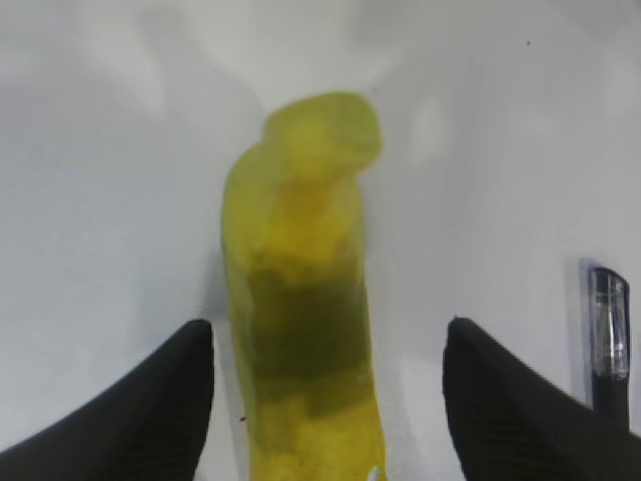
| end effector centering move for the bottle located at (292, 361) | Left: 1.0 cm, then down: 0.7 cm. |
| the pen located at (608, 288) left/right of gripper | Right. |
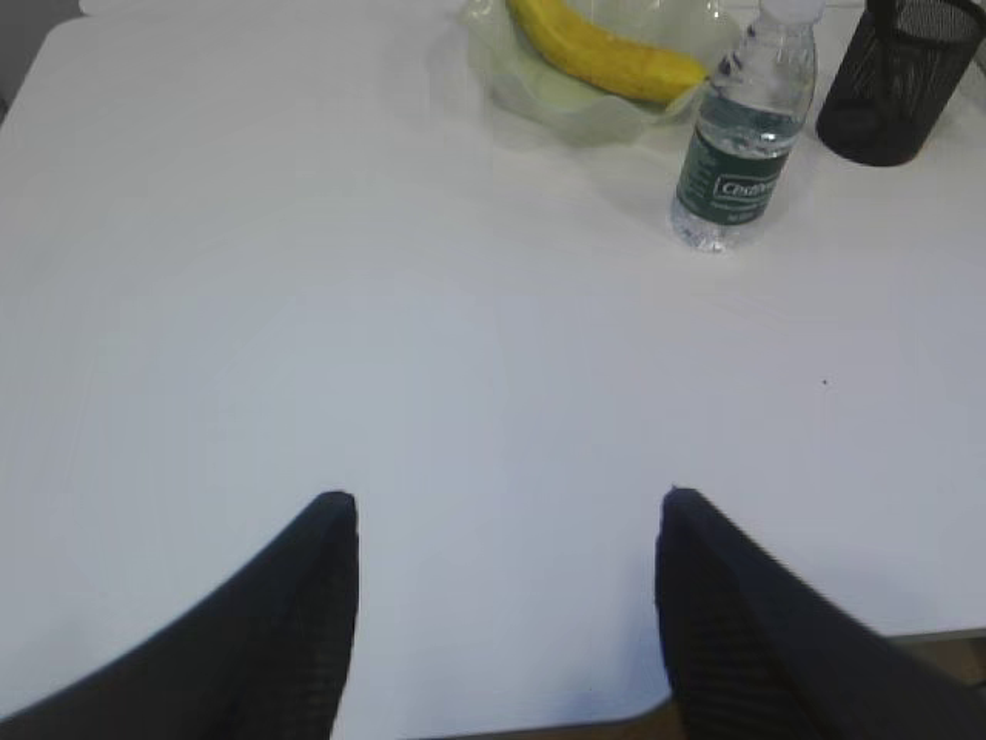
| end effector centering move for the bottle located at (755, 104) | Right: 14.3 cm, then up: 4.5 cm. |
